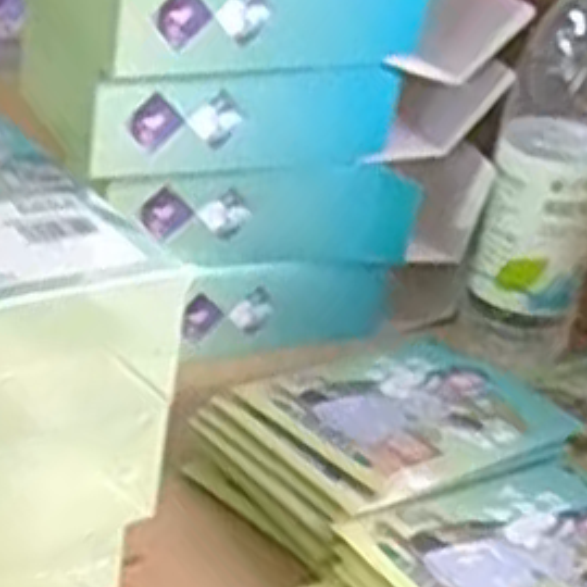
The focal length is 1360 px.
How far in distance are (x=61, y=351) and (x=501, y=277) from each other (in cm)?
36.6

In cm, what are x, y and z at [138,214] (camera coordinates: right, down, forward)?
(-7.9, -4.0, 69.1)

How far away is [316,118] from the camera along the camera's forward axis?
0.700 metres

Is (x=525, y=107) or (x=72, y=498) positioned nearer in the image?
(x=72, y=498)

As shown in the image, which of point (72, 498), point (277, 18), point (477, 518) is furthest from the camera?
point (277, 18)

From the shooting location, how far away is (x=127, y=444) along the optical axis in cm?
49.0

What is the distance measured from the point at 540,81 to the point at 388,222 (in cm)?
10.6

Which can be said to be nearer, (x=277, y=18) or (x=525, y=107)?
(x=277, y=18)

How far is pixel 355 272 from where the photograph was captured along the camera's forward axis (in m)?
0.742

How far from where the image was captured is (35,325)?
1.428ft

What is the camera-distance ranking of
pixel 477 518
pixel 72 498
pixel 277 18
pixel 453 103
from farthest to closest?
1. pixel 453 103
2. pixel 277 18
3. pixel 477 518
4. pixel 72 498

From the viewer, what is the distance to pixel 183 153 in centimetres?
67.2

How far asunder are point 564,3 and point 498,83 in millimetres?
52

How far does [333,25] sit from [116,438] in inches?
10.76

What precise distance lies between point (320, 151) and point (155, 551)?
23.7 centimetres

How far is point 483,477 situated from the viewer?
61.5cm

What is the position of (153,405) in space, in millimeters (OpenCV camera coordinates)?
(-51, 40, 486)

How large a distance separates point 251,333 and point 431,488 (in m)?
0.175

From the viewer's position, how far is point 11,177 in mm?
502

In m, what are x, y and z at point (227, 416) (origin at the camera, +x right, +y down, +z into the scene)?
(-0.031, 0.057, 0.630)

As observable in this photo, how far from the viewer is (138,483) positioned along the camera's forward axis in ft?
1.656

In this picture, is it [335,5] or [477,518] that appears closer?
[477,518]

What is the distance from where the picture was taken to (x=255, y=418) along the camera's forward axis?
62.6cm
